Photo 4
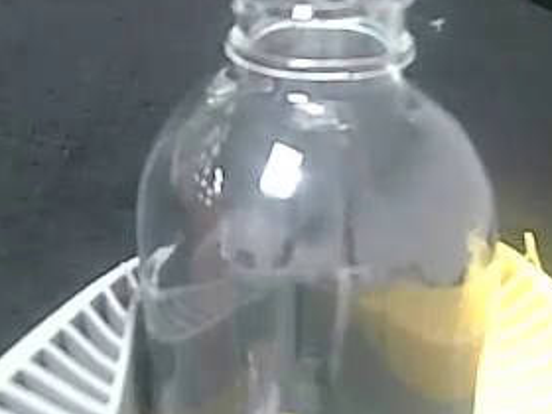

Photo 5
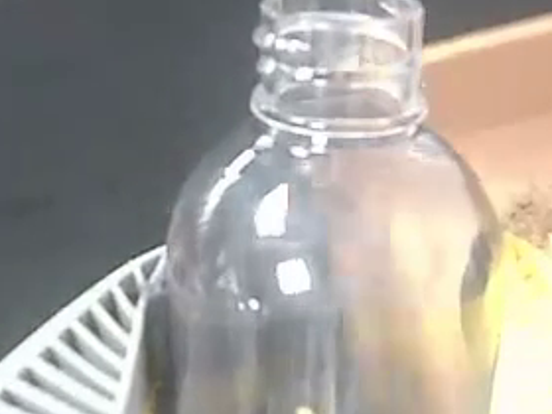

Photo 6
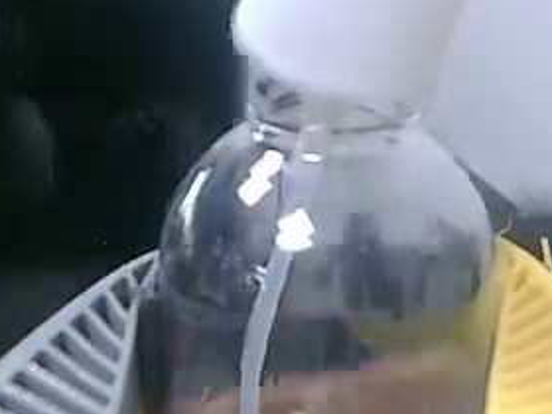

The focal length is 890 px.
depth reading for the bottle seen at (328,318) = 0.10 m
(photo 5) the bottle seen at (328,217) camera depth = 0.10 m
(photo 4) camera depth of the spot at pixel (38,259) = 0.31 m
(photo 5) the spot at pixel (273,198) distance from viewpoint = 0.10 m
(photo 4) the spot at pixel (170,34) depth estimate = 0.41 m
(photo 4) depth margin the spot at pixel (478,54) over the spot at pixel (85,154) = 0.09 m
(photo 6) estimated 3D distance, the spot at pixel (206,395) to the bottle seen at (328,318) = 0.02 m
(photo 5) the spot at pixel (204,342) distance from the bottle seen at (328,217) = 0.02 m
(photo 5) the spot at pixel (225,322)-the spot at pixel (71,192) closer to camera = The spot at pixel (225,322)
